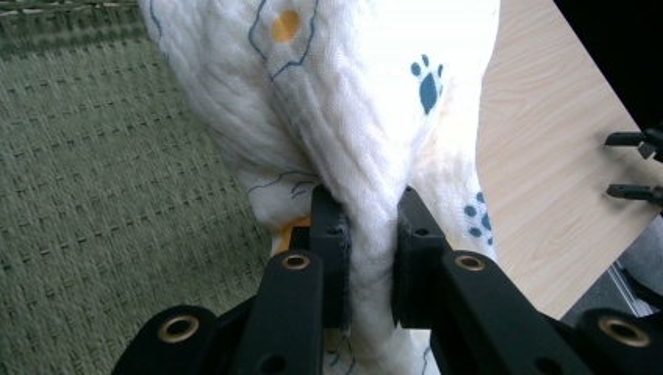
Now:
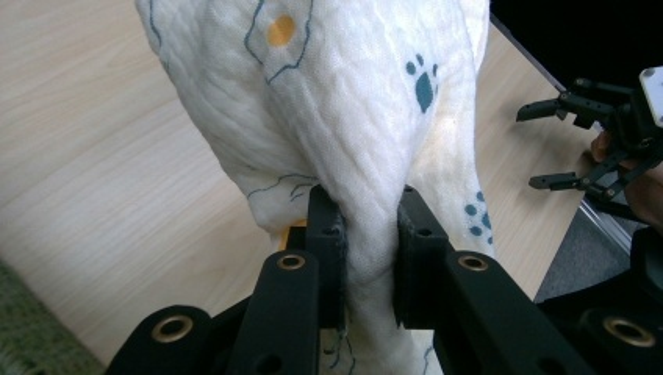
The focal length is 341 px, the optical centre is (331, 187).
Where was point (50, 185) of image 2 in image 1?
hidden
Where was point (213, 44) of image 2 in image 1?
moved
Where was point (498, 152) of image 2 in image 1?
[589, 162]
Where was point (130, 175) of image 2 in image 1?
hidden
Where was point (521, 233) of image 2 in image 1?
[598, 225]
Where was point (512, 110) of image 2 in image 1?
[602, 134]
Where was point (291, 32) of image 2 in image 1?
moved
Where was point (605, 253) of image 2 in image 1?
hidden
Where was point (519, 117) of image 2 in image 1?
[608, 142]
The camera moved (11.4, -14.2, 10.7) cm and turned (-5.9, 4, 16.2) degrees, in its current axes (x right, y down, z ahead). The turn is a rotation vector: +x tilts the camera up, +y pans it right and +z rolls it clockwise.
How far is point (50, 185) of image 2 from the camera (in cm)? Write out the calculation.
Same point in image 1: hidden, so can't triangulate
Estimated depth ≈ 23.5 cm
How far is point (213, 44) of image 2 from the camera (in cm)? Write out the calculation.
Same point in image 1: it moved, so can't triangulate
Estimated depth ≈ 8.6 cm
